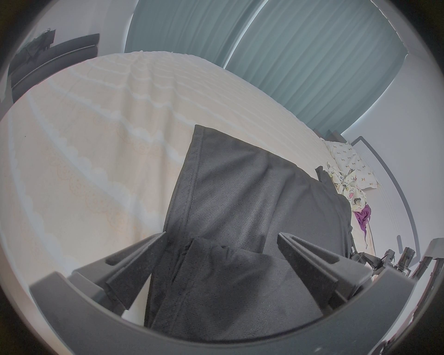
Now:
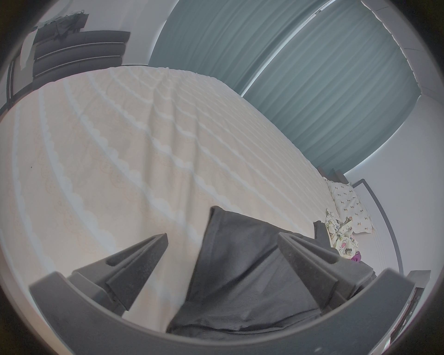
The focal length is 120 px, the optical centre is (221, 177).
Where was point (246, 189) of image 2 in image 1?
[232, 127]
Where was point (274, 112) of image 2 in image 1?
[260, 79]
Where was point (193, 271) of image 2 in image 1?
[174, 190]
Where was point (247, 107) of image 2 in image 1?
[230, 75]
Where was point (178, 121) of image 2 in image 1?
[156, 82]
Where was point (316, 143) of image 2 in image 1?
[308, 105]
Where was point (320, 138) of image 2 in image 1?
[312, 99]
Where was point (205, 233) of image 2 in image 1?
[186, 155]
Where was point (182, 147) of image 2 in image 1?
[160, 96]
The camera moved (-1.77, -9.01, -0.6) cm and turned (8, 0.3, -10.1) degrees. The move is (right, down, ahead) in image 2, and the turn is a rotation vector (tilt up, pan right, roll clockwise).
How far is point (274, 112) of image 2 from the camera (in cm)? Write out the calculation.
Same point in image 1: (260, 79)
Lens distortion: too large to triangulate
Depth by eye ≈ 125.6 cm
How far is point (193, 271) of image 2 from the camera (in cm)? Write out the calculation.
Same point in image 1: (174, 190)
Lens distortion: too large to triangulate
Depth by eye ≈ 11.7 cm
